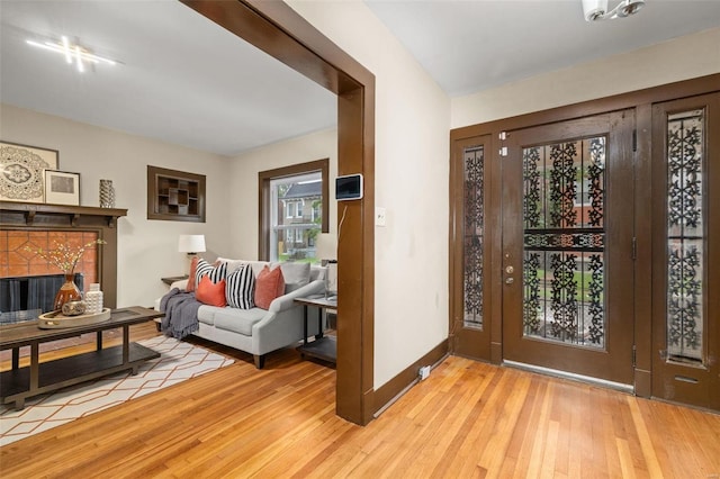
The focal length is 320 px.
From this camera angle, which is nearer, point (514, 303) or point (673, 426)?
point (673, 426)

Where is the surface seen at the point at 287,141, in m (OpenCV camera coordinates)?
(-1.12, -1.52, 4.98)

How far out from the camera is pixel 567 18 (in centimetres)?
209

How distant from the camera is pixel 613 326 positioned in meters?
2.47

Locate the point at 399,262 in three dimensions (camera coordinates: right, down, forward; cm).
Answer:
(30, 17, 239)

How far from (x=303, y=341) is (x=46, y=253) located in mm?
3262

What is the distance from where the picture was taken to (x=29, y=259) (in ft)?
12.2

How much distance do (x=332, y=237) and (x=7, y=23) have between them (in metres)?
3.39

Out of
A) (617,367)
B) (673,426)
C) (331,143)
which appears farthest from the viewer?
(331,143)

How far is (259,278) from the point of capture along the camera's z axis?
135 inches

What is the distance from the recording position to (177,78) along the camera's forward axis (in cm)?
296

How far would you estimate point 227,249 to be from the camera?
229 inches

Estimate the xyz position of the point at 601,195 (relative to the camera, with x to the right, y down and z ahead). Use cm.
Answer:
(189, -35, 253)

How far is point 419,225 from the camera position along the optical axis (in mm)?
2645

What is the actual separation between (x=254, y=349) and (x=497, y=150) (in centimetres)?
283

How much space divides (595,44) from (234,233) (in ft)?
17.7

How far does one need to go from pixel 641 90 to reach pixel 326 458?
10.6 ft

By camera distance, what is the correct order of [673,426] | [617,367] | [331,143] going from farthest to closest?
[331,143] → [617,367] → [673,426]

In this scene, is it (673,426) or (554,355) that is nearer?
(673,426)

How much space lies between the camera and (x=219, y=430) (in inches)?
77.2

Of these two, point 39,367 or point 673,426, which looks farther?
point 39,367

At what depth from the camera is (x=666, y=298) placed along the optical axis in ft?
7.57

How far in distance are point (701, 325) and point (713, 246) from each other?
0.55 metres
